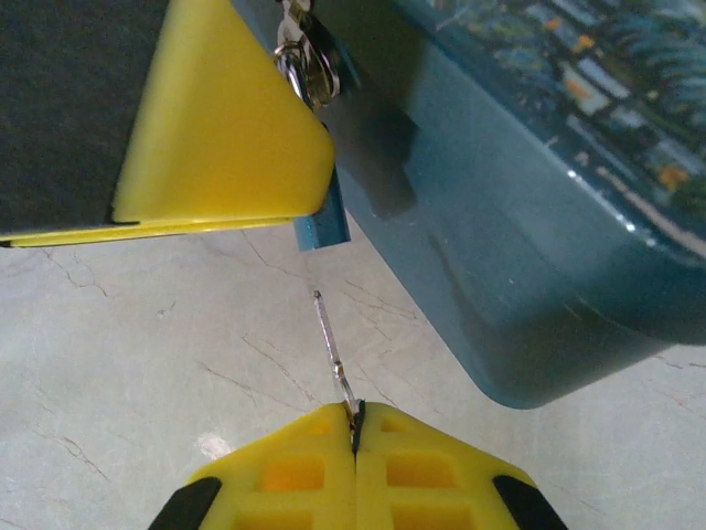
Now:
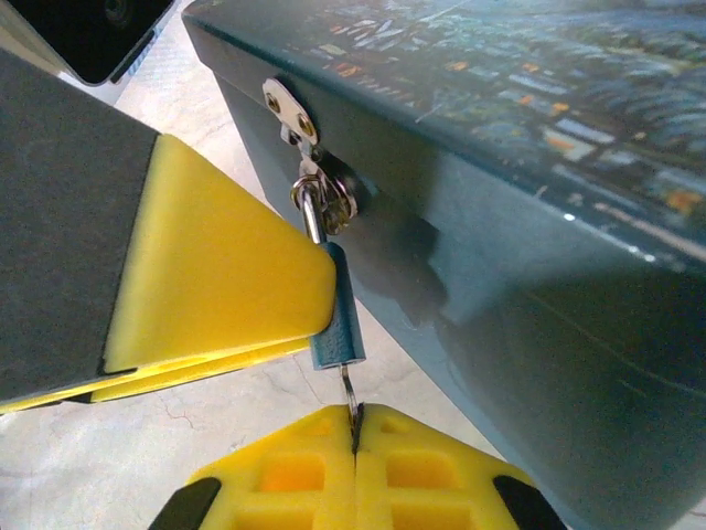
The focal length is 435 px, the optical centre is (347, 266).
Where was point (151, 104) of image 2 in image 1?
out of view
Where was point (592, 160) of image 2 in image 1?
moved
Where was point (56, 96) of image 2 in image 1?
out of view
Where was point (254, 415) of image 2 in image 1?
[185, 280]
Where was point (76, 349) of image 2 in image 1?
moved
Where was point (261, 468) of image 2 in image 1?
on the gripper
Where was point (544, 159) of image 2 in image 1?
moved
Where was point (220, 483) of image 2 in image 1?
on the gripper
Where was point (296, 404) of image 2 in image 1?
[237, 268]
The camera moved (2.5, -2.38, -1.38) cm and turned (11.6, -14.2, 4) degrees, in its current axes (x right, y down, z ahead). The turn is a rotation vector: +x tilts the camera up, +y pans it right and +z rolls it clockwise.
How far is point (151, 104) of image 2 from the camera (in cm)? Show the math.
Same point in image 1: out of view, so can't triangulate
Estimated depth ≈ 49.8 cm
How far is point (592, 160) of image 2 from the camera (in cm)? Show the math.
Same point in image 1: it moved, so can't triangulate
Estimated depth ≈ 4.5 cm
